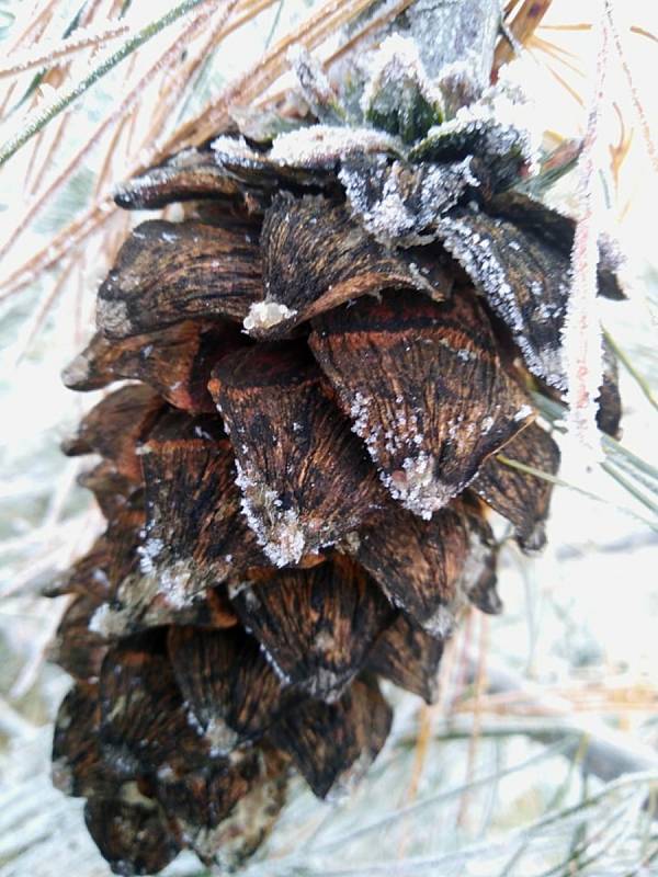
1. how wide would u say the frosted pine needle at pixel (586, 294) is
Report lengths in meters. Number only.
0.003
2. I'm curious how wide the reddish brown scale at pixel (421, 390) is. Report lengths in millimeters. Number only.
31
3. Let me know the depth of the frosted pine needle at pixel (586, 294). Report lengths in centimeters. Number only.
16.4
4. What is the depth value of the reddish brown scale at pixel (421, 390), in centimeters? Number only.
18.1
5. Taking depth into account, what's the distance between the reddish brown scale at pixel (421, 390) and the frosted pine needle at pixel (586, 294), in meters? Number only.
0.030
